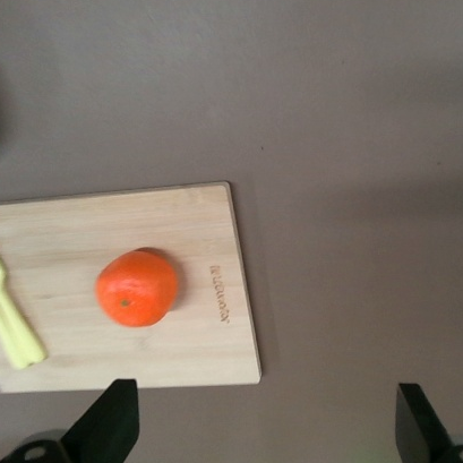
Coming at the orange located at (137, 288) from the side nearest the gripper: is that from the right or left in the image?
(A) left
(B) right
(B)
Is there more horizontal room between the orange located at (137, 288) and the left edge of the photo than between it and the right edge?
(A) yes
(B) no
(B)
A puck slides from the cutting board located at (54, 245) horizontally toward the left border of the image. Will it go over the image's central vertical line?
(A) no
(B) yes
(A)
